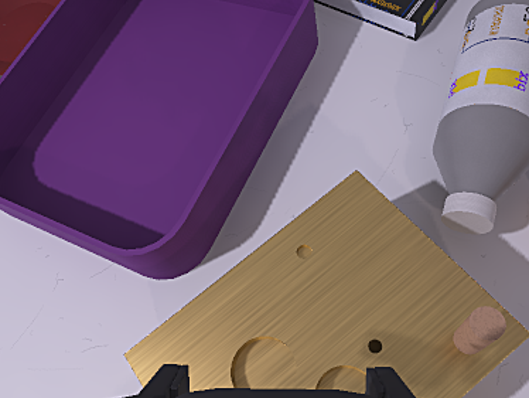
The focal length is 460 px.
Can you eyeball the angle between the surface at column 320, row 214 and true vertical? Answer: 90 deg
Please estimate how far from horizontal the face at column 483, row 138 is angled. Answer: 30 deg
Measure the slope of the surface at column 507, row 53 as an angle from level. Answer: 3 deg
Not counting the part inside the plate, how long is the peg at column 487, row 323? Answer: 4 cm
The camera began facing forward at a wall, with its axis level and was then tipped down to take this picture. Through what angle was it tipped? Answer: 60 deg
